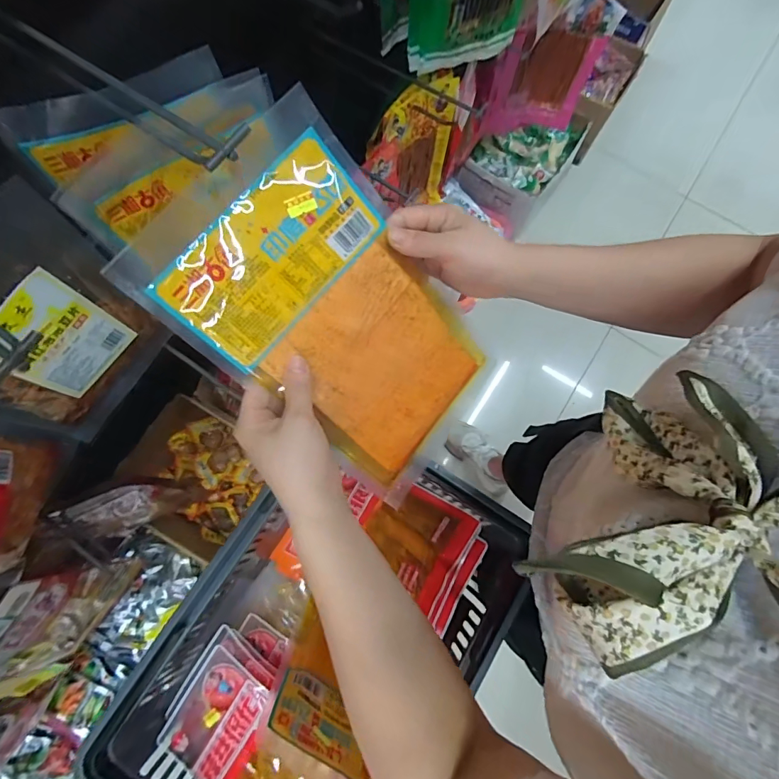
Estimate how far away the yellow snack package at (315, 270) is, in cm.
32.8
